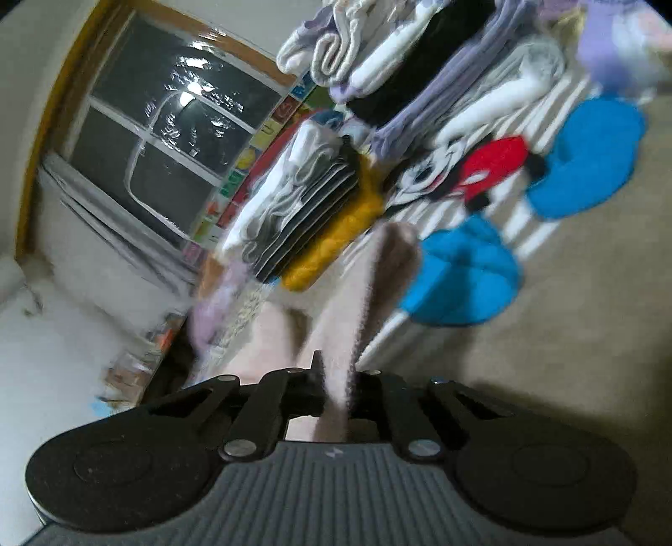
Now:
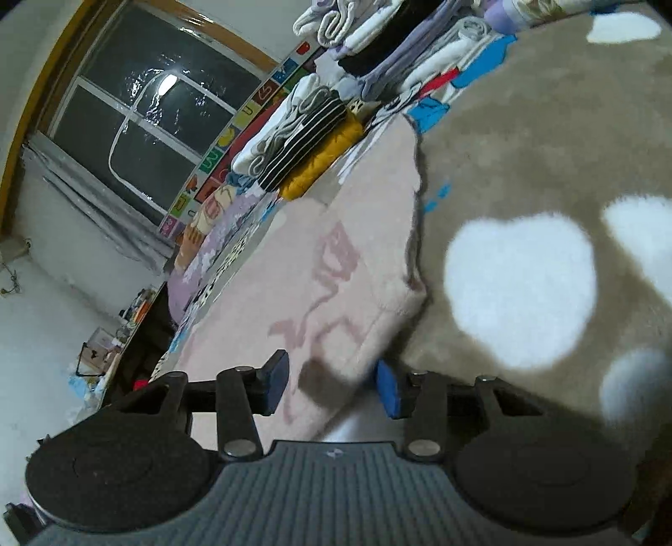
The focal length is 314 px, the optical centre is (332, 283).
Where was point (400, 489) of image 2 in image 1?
on the gripper
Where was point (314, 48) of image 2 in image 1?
hidden
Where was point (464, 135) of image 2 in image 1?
hidden
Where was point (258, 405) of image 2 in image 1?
on the gripper
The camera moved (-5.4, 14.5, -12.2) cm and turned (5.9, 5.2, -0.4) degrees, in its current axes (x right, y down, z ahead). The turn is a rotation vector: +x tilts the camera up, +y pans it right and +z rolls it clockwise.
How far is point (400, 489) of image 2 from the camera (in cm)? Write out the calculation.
In image 1: it moves with the camera, so can't triangulate
Estimated depth ≈ 4.5 cm
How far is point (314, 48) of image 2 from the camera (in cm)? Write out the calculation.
In image 1: hidden, so can't triangulate
Estimated depth ≈ 137.1 cm
